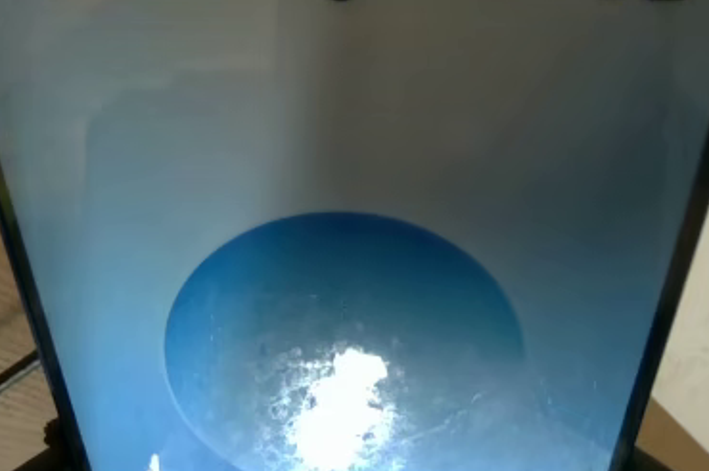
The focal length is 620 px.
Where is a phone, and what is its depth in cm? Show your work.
Location: (353, 131)
Opposite edges: (10, 259), (688, 259)
Apparent span = 688 − 10 = 678 px
Real span ≈ 8.1 cm
Distance = focal length × real span / apparent span = 620 × 8.1 / 678 = 7.4 cm
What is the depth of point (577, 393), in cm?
8.1
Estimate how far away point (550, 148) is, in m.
0.07
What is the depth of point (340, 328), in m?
0.08
